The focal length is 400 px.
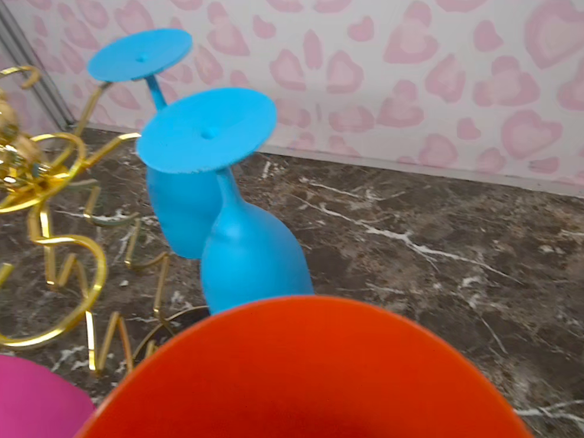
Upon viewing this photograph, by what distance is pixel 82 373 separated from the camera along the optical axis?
48.1cm

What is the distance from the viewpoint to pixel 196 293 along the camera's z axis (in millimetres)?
529

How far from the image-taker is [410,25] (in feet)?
1.655

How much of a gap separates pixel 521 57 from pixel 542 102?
2.59 inches

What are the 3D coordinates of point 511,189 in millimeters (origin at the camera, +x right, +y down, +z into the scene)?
(309, -38, 552)

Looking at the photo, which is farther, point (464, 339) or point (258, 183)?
point (258, 183)

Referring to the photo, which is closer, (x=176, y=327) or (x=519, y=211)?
(x=176, y=327)

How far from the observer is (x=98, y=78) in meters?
0.274

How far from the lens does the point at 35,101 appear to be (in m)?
0.848

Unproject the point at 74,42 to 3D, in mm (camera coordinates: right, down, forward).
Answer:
(-396, -300, 742)

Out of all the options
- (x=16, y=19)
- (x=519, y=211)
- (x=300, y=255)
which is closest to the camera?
(x=300, y=255)

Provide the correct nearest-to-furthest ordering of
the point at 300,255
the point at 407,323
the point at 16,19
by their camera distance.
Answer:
1. the point at 407,323
2. the point at 300,255
3. the point at 16,19

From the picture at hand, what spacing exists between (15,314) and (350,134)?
1.804 ft

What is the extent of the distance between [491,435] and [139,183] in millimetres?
696

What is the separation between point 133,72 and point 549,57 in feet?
1.529

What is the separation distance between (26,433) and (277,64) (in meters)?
0.527

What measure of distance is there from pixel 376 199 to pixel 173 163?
0.425m

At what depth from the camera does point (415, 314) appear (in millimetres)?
456

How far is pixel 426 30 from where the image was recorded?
1.646 ft

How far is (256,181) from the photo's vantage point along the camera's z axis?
25.57 inches

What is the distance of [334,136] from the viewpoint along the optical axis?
66.4cm

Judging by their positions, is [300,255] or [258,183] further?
[258,183]

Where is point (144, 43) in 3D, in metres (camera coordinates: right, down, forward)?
(-0.110, -0.122, 0.302)
